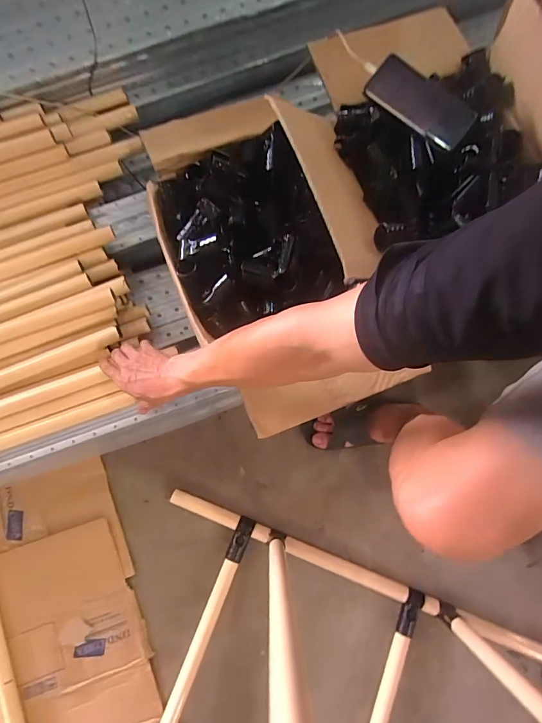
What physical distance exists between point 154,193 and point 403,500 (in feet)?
1.832

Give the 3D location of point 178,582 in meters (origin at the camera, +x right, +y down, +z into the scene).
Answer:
(-0.177, 0.422, 0.765)

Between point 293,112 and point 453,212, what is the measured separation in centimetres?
28.5

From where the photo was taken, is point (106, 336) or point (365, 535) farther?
point (365, 535)

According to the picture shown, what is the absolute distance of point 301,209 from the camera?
23.22 inches

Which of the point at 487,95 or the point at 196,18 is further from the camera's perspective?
the point at 196,18

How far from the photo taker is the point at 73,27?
2.306ft

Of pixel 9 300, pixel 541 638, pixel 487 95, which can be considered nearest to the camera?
pixel 487 95

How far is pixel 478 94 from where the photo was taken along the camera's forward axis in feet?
1.974

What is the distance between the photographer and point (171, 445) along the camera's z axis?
0.811m

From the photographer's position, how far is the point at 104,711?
0.716 metres

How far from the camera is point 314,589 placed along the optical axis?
2.644 ft

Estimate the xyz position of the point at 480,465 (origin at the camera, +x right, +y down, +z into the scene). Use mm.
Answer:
(185, 92, 354)

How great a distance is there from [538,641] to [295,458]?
55.5cm

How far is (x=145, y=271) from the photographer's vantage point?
0.804 m

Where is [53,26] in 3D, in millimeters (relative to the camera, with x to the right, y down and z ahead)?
(-375, -577, 689)

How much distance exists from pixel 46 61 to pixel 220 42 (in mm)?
317

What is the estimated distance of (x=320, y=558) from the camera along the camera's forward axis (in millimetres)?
767

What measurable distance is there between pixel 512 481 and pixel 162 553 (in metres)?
0.657

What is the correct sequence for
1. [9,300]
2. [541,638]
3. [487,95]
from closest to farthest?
[487,95] < [9,300] < [541,638]

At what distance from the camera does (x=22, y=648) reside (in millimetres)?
731

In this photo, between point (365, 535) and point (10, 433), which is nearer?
point (10, 433)

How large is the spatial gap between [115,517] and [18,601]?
0.224 metres
